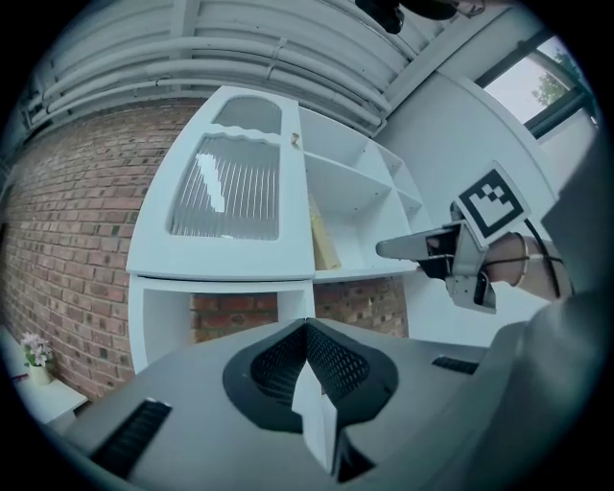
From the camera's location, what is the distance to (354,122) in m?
1.020

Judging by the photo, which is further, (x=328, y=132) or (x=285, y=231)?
(x=328, y=132)

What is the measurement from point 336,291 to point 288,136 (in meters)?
0.609

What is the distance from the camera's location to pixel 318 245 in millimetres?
342

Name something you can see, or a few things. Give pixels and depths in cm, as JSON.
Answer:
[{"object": "book", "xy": [324, 240], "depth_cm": 35.6}]

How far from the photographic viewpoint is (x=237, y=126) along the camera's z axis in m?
0.282

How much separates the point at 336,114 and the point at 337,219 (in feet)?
3.342

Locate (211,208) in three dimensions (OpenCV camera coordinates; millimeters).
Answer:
(-162, -62, 215)

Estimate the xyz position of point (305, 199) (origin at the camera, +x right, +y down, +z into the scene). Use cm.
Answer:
(-0.4, -9.1, 28.3)

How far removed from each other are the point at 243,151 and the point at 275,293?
0.460 m

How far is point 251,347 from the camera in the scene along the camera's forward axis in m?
0.065

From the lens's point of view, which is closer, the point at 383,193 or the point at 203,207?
the point at 203,207

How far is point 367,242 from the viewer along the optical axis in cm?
62.7

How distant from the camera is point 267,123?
32.7 centimetres

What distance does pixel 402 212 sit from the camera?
488mm

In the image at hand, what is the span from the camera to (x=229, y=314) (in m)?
0.432

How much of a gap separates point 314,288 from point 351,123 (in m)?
1.376

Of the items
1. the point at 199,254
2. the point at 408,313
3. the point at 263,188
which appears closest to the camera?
the point at 199,254
